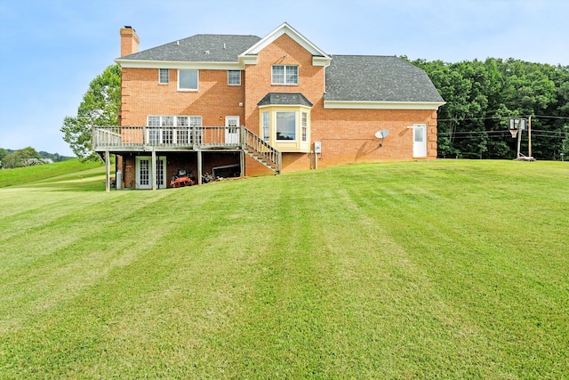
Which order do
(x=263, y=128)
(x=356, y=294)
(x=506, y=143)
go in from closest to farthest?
(x=356, y=294) → (x=263, y=128) → (x=506, y=143)

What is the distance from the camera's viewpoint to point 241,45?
2547cm

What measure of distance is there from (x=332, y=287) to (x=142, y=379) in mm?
2880

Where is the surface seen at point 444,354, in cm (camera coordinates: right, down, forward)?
(178, 183, 451)

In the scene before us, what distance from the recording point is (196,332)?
4.99 m

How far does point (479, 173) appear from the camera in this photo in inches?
596

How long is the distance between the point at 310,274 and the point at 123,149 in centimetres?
1512

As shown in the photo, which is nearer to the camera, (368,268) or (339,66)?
(368,268)

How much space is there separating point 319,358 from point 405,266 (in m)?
2.79

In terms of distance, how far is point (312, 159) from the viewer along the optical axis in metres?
23.3

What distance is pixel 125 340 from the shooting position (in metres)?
4.84

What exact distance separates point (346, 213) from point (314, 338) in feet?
18.7

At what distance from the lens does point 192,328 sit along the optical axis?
16.6 ft

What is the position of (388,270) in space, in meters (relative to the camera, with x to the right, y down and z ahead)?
(1.69, 1.30, 6.56)

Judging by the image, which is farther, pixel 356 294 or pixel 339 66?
pixel 339 66

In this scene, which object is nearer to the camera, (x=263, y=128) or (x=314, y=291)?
(x=314, y=291)

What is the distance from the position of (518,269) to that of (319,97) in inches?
719

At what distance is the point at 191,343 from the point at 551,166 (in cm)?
1814

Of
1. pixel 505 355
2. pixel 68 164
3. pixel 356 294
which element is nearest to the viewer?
pixel 505 355

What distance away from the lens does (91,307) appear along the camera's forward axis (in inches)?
222

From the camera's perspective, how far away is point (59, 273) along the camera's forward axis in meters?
6.90

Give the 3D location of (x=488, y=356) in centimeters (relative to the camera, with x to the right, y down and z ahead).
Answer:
(224, 183, 445)

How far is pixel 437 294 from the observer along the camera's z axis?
18.9 ft
